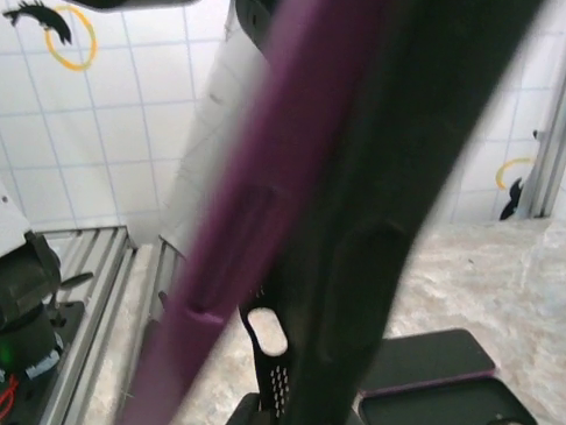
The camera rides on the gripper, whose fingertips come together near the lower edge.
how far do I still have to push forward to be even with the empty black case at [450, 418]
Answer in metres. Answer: 0.24
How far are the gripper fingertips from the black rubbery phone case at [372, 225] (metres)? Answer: 0.06
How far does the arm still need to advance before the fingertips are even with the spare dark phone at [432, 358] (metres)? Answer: 0.31
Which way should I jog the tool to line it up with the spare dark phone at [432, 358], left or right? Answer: right
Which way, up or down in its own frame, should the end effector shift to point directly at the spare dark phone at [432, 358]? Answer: down
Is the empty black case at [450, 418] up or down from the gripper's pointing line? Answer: down
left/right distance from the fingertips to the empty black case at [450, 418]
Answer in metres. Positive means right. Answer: 0.15
